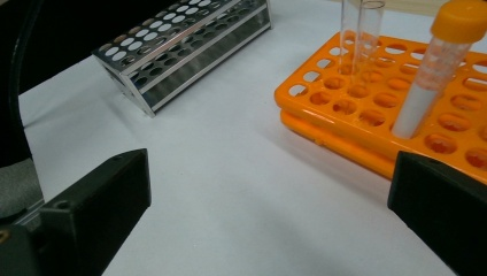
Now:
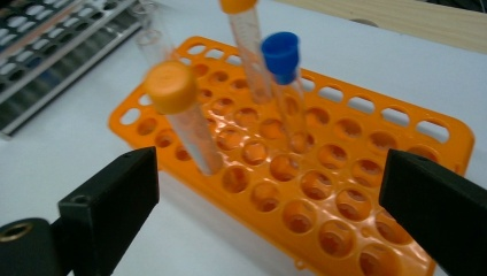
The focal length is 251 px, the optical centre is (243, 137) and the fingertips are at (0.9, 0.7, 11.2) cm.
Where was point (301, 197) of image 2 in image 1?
out of view
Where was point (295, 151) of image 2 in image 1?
out of view
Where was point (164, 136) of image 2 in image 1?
[343, 105]
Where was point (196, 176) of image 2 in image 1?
[395, 140]
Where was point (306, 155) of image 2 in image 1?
out of view
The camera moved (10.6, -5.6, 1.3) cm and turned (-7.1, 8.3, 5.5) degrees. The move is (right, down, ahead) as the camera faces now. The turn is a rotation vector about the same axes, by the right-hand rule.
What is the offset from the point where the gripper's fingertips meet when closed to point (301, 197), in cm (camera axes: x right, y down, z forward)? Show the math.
Same point in image 1: out of view, so can't triangulate
Depth ≈ 14.7 cm
Right of the camera = (x - centre x) * depth / focal length = (301 - 243) * 14.7 / 251 = 3.4 cm
Down from the camera = (y - centre y) * depth / focal length = (197 - 137) * 14.7 / 251 = 3.5 cm
Offset = (right, down, depth) - fingertips = (3.4, 3.5, 14.7) - (0.9, 0.7, 11.2) = (2.5, 2.8, 3.5) cm
Would the fingertips close on that exact spot? no
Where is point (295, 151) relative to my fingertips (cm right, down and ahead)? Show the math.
Same point in image 1: out of view, so can't triangulate
Depth ≈ 16.2 cm
Right of the camera = (x - centre x) * depth / focal length = (295 - 243) * 16.2 / 251 = 3.4 cm
Down from the camera = (y - centre y) * depth / focal length = (151 - 137) * 16.2 / 251 = 0.9 cm
Offset = (right, down, depth) - fingertips = (3.4, 0.9, 16.2) - (0.9, 0.7, 11.2) = (2.5, 0.2, 5.0) cm
Would the fingertips close on that exact spot? no
